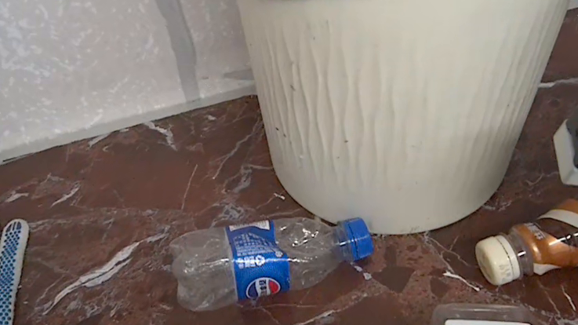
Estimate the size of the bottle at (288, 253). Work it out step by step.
Actual size ≈ 15.6 cm
Endpoints: (174, 275), (370, 238)
Size in the image = √((370 − 174)² + (275 − 238)²) = 199 px
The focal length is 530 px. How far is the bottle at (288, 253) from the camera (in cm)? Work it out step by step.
Distance = focal length × actual size ÷ size in the image = 530 × 15.6 ÷ 199 = 41.5 cm
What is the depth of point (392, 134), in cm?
36.5
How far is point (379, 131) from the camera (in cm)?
36.6
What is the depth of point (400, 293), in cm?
41.1
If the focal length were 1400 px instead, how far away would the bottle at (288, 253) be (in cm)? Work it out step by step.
Distance = focal length × actual size ÷ size in the image = 1400 × 15.6 ÷ 199 = 109.7 cm
